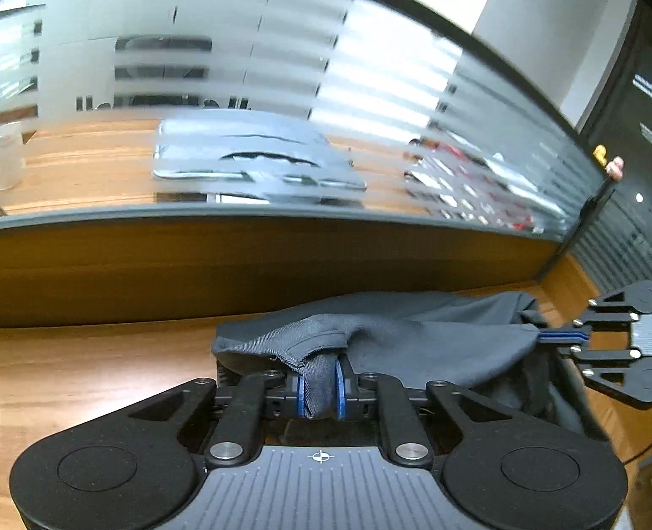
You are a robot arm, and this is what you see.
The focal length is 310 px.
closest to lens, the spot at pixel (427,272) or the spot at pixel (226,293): the spot at pixel (226,293)
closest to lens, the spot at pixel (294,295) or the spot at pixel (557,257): the spot at pixel (294,295)
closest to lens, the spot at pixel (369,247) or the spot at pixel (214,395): the spot at pixel (214,395)
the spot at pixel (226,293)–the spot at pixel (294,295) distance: 8 centimetres
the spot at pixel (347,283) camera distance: 36 centimetres
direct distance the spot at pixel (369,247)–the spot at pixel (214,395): 26 centimetres
